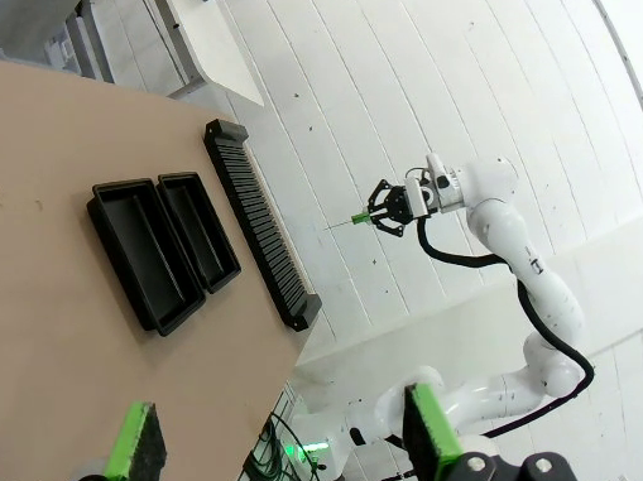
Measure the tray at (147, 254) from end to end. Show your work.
Physical span ≈ 18.8 cm
Endpoints: (114, 183), (178, 323)
Span in pixels = sqrt((178 - 114)^2 + (323 - 183)^2) = 154 px
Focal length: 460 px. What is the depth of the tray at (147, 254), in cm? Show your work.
Distance = focal length * physical span / span in pixels = 460 * 18.8 / 154 = 56.2 cm
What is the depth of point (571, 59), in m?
1.654
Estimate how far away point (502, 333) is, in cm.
196.0
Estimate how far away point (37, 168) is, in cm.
43.0
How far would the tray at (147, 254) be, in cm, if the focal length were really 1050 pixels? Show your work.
Distance = focal length * physical span / span in pixels = 1050 * 18.8 / 154 = 128.2 cm
